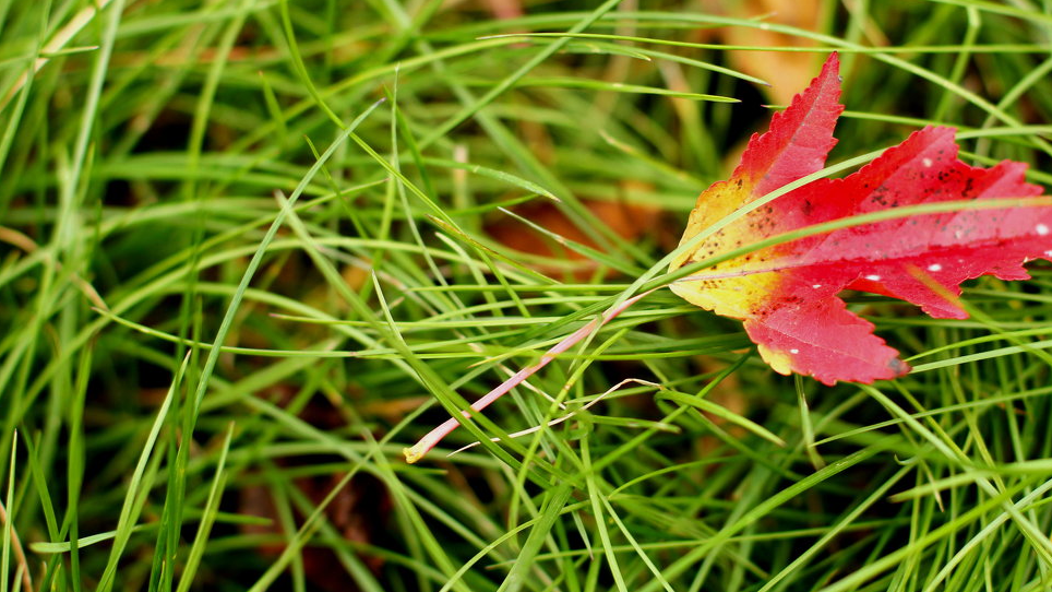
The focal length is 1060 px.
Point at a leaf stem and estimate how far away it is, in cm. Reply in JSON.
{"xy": [516, 379], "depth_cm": 14.0}
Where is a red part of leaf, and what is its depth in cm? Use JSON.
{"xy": [872, 247], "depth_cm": 13.7}
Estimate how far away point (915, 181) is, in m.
0.14
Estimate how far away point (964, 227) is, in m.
0.13
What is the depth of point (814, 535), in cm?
17.1
